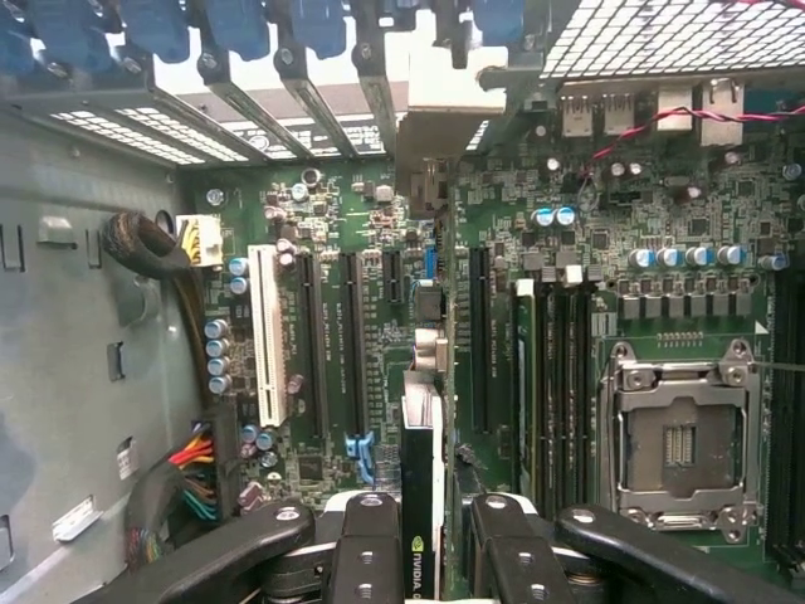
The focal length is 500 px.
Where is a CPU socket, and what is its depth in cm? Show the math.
Pixel: (681, 422)
Edge pixels: (679, 363), (679, 530)
Apparent size = 530 - 363 = 167 px
True size ≈ 8.4 cm
Distance = focal length × true size / apparent size = 500 × 8.4 / 167 = 25.1 cm
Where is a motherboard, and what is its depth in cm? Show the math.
Pixel: (588, 301)
Edge pixels: (206, 297), (772, 351)
Apparent size = √((772 - 206)² + (351 - 297)²) = 569 px
True size ≈ 27.6 cm
Distance = focal length × true size / apparent size = 500 × 27.6 / 569 = 24.3 cm
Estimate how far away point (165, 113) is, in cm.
14.9
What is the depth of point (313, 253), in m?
0.238
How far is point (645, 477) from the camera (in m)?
0.240
